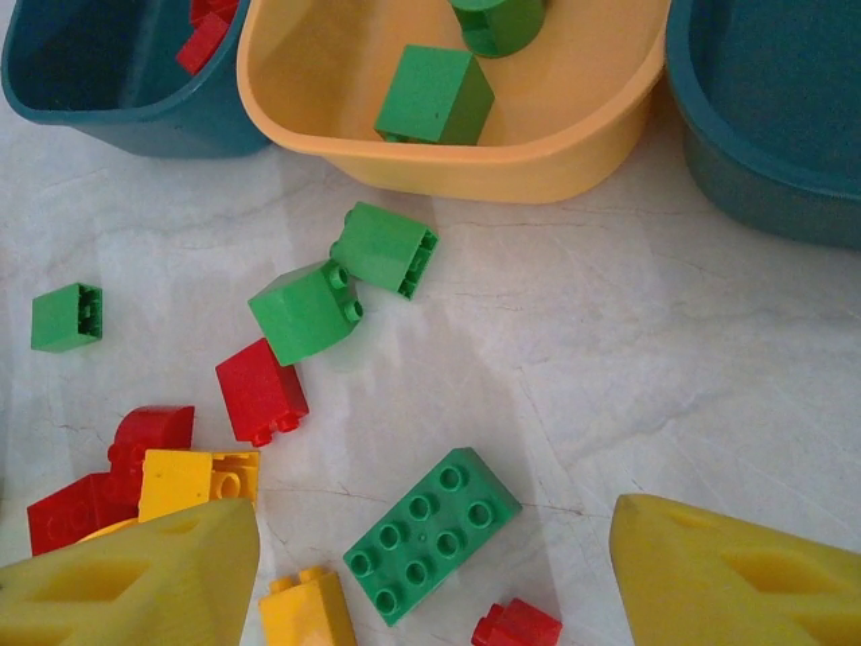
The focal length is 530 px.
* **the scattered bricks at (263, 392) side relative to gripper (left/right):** left
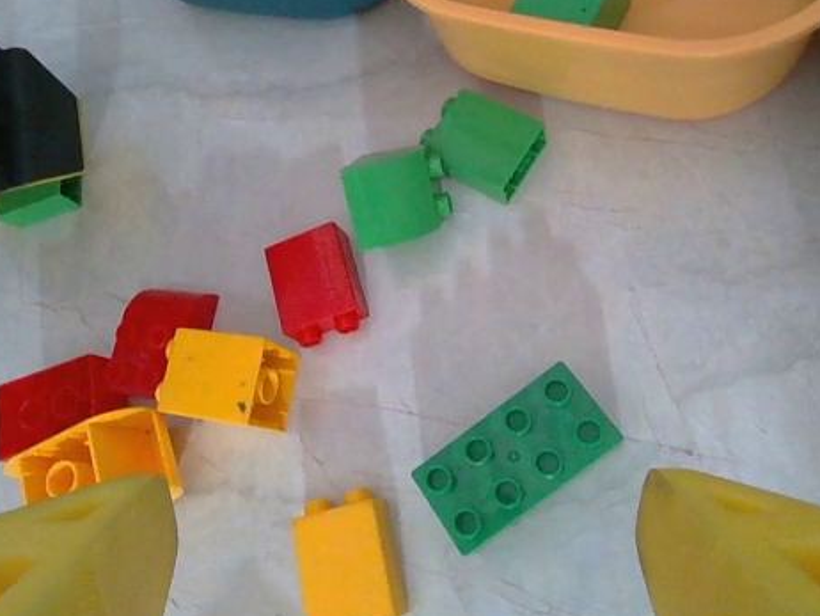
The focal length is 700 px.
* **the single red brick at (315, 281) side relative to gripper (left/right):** left
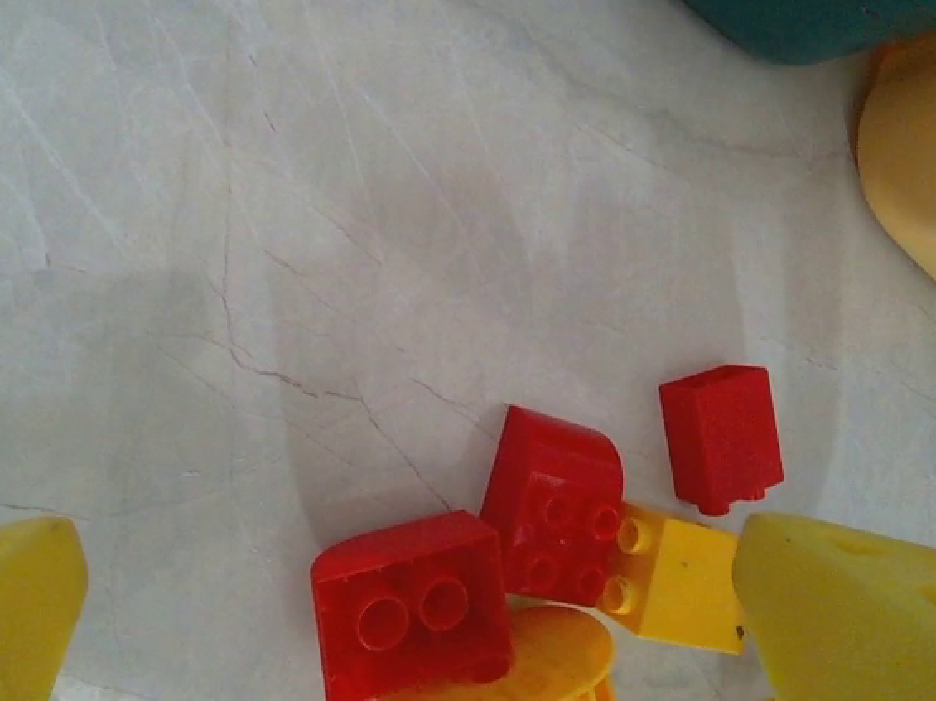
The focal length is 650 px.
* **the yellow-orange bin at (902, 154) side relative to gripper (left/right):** right
